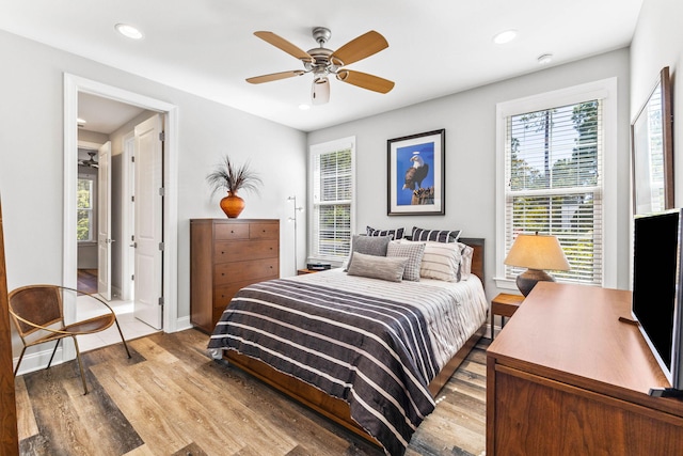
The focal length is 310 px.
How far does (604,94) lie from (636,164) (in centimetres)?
96

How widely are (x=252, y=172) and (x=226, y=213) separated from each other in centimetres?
81

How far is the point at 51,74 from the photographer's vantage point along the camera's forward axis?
8.53 feet

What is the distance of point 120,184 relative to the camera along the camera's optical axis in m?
4.81

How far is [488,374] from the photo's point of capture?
962mm

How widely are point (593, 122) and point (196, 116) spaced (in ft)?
13.3

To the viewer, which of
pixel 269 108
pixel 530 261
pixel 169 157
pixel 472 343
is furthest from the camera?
pixel 269 108

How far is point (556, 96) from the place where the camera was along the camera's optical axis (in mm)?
2896

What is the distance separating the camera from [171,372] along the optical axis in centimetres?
251

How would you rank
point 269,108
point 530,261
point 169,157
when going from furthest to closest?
point 269,108 > point 169,157 > point 530,261

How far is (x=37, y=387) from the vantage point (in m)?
2.28

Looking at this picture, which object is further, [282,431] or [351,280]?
[351,280]

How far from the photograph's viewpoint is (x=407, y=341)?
5.97ft

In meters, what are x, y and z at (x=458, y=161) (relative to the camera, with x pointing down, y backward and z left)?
(-0.75, -3.53, -1.33)

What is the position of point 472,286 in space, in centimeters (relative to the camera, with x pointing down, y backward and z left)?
(56, -296, -125)

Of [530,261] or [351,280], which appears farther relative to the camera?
[351,280]

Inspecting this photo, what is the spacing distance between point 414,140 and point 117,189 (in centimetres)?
457

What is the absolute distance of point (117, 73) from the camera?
117 inches

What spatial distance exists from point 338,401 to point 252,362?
0.87 m

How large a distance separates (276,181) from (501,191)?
2966 mm

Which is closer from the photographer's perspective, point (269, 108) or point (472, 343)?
point (472, 343)

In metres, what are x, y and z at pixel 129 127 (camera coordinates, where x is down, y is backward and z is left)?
(-1.45, -4.46, 3.06)

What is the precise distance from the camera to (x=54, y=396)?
2160 mm
